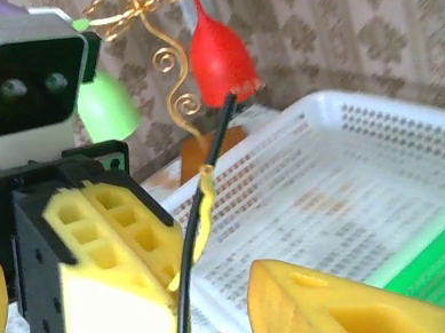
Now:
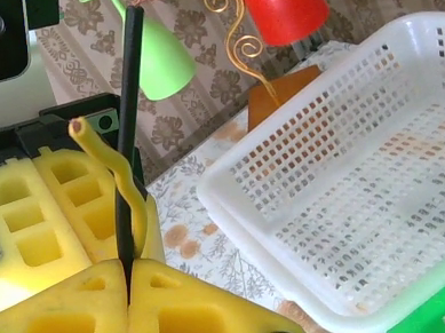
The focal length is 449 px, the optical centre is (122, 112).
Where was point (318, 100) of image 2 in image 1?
[247, 157]
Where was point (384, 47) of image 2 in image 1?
[302, 116]
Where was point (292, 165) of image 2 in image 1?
[221, 214]
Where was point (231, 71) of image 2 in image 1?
[165, 124]
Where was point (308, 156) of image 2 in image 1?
[235, 206]
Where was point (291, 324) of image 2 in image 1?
on the gripper
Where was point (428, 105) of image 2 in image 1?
[333, 169]
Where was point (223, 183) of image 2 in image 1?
hidden
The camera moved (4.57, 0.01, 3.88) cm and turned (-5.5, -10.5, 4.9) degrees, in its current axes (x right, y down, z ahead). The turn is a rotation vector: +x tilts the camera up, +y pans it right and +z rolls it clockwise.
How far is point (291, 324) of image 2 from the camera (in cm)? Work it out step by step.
Match in image 1: it moves with the camera, so can't triangulate
Depth by eye ≈ 6.6 cm
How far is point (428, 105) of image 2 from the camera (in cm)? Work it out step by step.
Match in image 1: (333, 169)
Lens distortion: too large to triangulate
Depth by eye ≈ 53.8 cm
